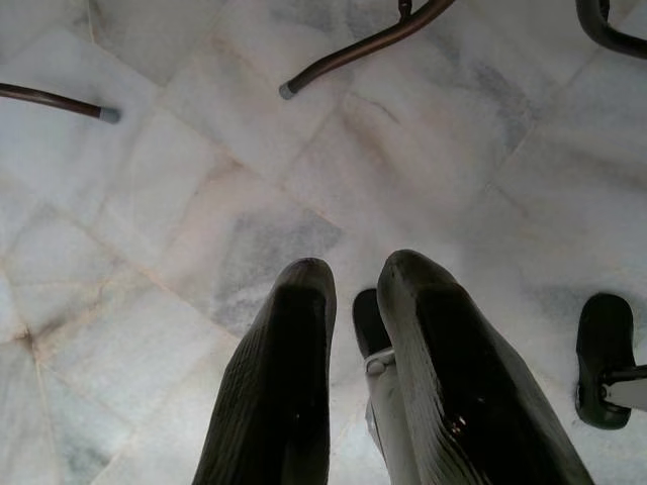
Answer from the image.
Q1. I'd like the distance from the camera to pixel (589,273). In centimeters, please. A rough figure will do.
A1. Somewhere near 61 centimeters.

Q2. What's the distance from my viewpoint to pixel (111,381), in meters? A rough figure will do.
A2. Looks like 0.68 meters.

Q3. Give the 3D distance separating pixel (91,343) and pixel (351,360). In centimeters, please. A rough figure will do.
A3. 44 centimeters

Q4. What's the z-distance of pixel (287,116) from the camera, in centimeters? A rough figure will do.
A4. I'd say 68 centimeters.

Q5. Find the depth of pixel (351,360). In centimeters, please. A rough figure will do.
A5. Pixel (351,360) sits about 64 centimeters away.

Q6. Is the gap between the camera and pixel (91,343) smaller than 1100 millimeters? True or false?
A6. True.

